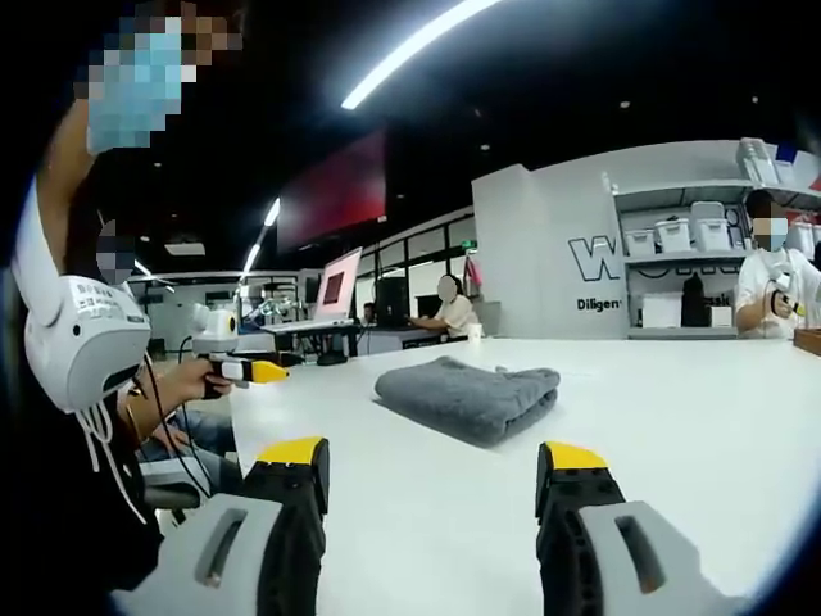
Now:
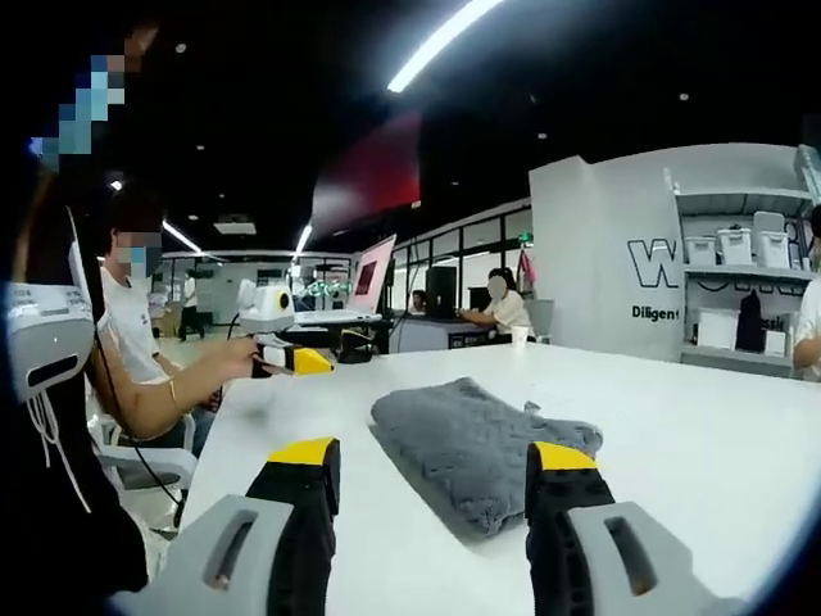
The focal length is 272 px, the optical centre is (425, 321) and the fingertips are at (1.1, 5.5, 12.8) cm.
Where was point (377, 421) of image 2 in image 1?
[382, 394]
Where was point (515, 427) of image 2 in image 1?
[494, 379]
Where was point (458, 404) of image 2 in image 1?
[445, 373]
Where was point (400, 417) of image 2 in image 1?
[403, 386]
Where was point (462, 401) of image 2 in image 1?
[446, 371]
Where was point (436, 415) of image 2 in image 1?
[433, 378]
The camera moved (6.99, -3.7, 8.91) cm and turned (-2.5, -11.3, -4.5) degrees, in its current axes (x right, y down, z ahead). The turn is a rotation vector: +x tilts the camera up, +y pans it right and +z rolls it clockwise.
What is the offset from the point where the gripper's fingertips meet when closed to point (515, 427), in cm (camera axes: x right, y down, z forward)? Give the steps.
In image 1: (494, 379)
Lens distortion: too large to triangulate
Estimated depth ≈ 27.0 cm
Right of the camera ≈ 9.9 cm
Down from the camera ≈ 11.6 cm
Offset = (right, down, depth) − fingertips = (9.9, 11.6, 27.0) − (1.1, 5.5, 12.8) = (8.8, 6.1, 14.2) cm
Between the fingers? no
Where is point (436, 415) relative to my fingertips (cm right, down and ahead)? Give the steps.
In image 1: (433, 378)
Lens distortion: small
Without the rotation = (433, 378) rotated by (2.5, 11.3, 4.5) degrees = (483, 369)
Disparity in x = 483 − 436 = 47 px
Pixels from centre = 483 − 425 = 58 px
Depth = (focal length × move right − pixels from centre × move ahead) ÷ disparity = (272 × 6.99 − 58 × 8.91) ÷ 47 = (1901.28 − 516.78) ÷ 47 = 1384.5 ÷ 47 = 29.5 cm
Right of the camera ≈ 1.3 cm
Down from the camera ≈ 10.6 cm
Offset = (right, down, depth) − fingertips = (1.3, 10.6, 29.5) − (1.1, 5.5, 12.8) = (0.2, 5.1, 16.7) cm
Between the fingers? no
